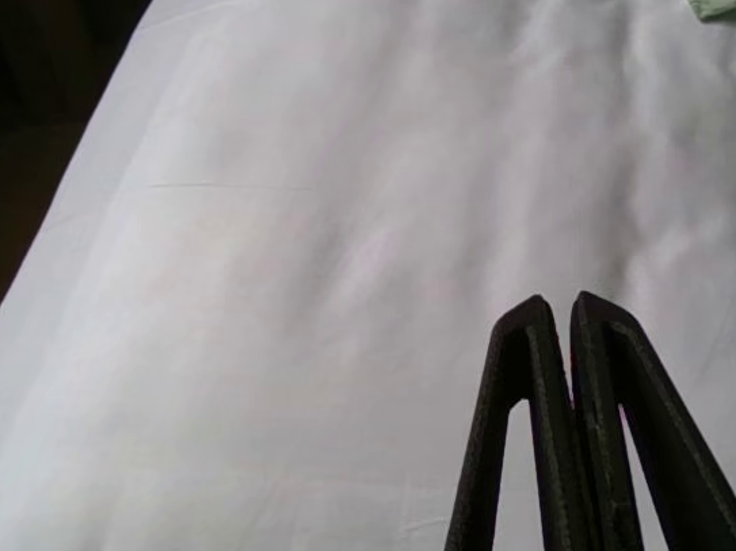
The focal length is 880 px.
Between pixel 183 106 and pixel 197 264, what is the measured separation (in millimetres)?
105

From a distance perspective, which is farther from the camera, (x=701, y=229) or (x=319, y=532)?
(x=701, y=229)

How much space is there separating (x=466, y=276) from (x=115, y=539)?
0.175 metres

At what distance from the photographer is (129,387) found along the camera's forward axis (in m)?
0.349

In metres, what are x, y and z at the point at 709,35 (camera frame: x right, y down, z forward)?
(0.201, -0.141, 0.510)

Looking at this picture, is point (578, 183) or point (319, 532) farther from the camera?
point (578, 183)

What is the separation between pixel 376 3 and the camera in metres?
0.523

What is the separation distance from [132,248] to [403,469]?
157 millimetres

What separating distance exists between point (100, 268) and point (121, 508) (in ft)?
0.374

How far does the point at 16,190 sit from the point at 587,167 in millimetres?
1171

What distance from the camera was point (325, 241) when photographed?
0.398 meters

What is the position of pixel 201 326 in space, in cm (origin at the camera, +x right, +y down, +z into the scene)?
(-6.6, 2.2, 36.8)

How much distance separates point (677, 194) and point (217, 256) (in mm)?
217

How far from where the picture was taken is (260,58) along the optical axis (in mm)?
486

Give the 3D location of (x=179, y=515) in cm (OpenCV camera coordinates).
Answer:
(-6.6, 8.5, 31.4)

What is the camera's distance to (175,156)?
0.434m

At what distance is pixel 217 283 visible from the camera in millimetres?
382

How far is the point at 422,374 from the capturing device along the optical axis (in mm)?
352

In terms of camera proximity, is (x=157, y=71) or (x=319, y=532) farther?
(x=157, y=71)

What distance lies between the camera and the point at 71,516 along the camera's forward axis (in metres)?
0.317

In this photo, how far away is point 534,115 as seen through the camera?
0.457 meters
